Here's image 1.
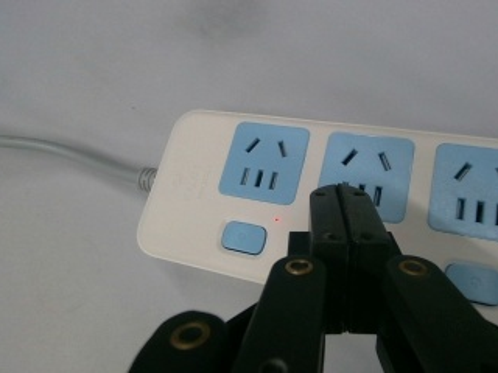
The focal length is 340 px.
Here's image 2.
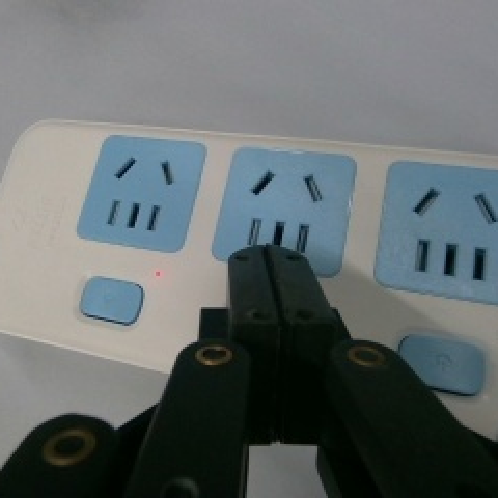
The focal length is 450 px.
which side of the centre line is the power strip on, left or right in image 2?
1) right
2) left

1

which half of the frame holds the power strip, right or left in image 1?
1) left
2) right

2

